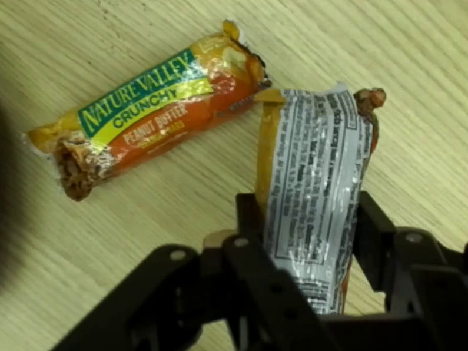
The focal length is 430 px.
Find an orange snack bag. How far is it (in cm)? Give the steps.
Location: (193, 92)
Endpoints: (57, 166), (255, 54)
Apparent size = √((255 − 57)² + (166 − 54)²) = 227 px
True size ≈ 11.6 cm
Distance = focal length × true size / apparent size = 430 × 11.6 / 227 = 22.0 cm
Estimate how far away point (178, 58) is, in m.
0.209
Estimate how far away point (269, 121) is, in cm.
15.6
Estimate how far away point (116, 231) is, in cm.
25.2
